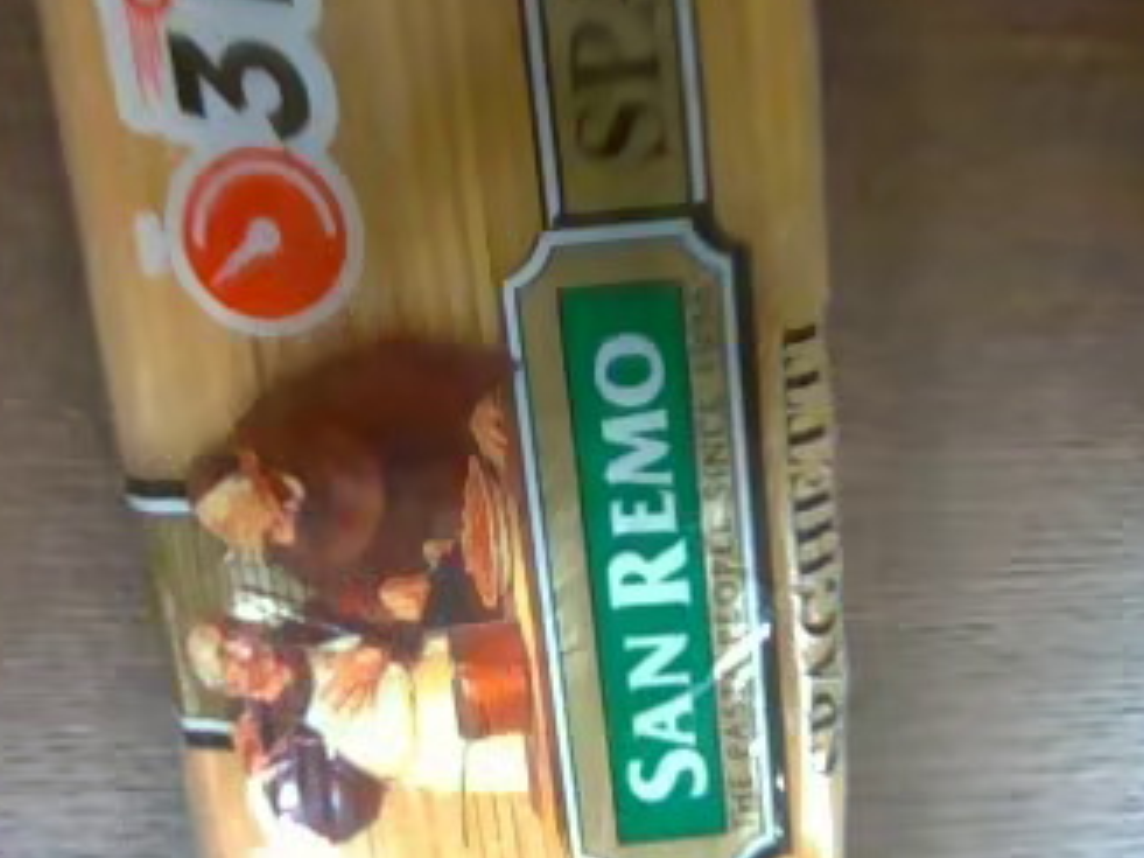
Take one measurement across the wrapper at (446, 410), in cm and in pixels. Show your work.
Actual span ≈ 7.9 cm
Opposite edges: (117, 426), (826, 392)
Apparent span = √((826 - 117)² + (426 - 392)²) = 710 px
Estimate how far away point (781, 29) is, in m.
0.119
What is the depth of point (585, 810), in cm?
13.2
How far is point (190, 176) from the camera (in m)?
0.117
